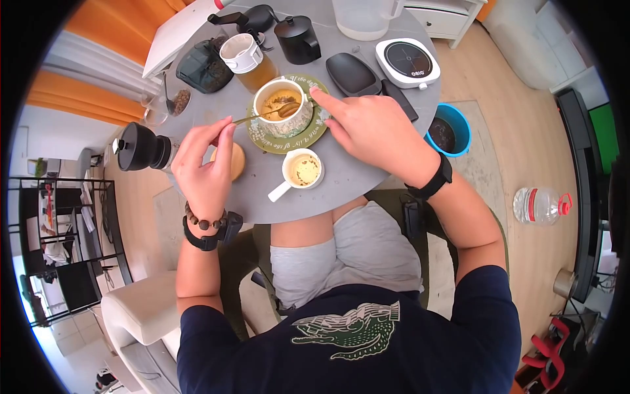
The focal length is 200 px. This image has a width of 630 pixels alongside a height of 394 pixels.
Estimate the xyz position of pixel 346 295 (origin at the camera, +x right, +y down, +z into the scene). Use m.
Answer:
(0.063, 0.191, 0.401)

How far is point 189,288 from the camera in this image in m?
0.309

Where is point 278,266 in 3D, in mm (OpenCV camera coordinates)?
(-94, 145, 470)

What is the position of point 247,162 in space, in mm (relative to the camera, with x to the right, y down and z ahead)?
(-138, -87, 378)

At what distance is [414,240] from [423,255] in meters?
0.071

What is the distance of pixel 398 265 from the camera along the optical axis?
18.42 inches

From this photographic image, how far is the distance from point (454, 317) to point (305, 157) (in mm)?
373

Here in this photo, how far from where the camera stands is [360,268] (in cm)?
46.7

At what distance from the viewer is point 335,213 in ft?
1.677

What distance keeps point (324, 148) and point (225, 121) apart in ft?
0.594

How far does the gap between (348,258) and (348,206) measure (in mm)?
136

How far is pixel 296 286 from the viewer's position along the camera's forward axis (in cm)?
46.0

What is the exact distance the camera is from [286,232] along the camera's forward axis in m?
0.445

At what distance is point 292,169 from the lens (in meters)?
0.337

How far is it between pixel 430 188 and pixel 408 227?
357mm

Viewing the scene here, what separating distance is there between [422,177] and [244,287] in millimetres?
1166

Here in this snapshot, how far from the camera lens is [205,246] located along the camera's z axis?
283 mm

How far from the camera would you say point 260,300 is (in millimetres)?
1105
